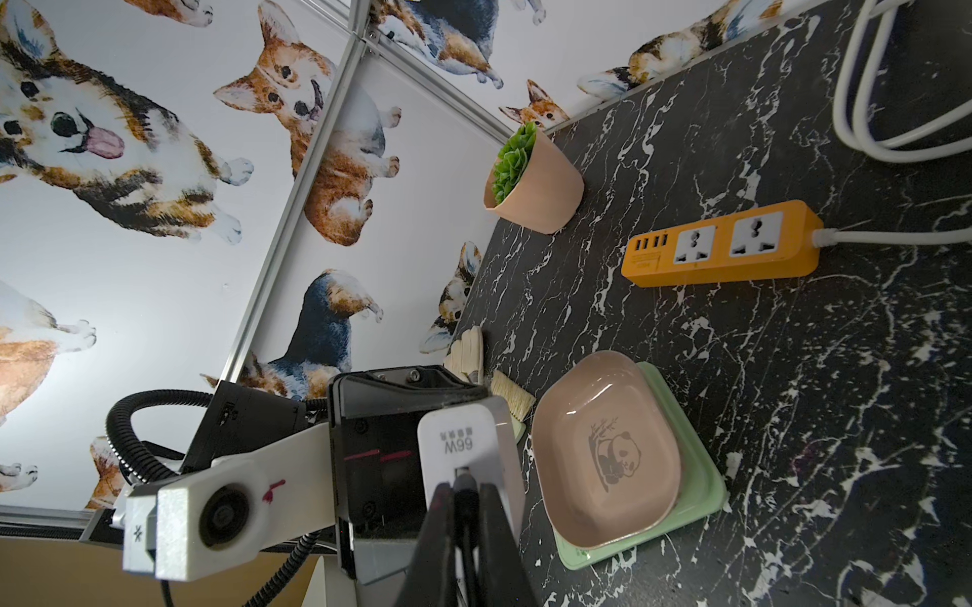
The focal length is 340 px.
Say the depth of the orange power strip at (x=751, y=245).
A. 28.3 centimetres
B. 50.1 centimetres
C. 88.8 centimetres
A
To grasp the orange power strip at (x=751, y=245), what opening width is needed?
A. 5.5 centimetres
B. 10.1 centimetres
A
